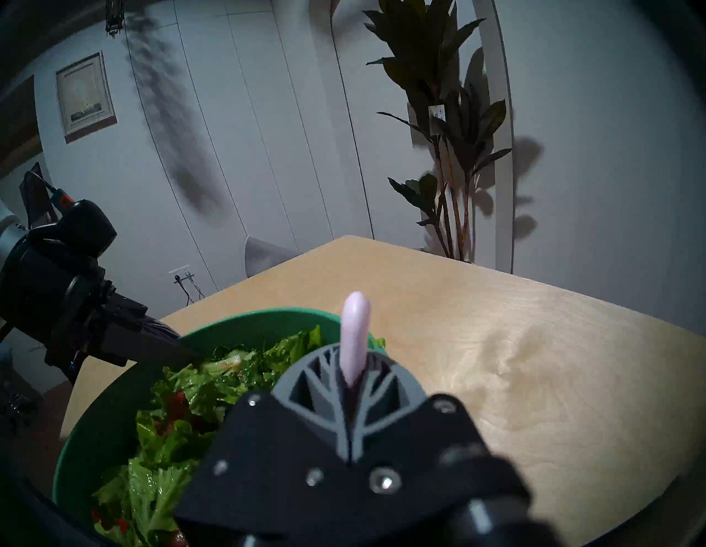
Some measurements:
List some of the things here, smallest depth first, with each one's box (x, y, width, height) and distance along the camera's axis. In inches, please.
- green potted plant: [364, 0, 146, 261], 36.4 in
- white power outlet: [169, 265, 24, 18], 80.7 in
- gray chair: [244, 235, 57, 43], 88.2 in

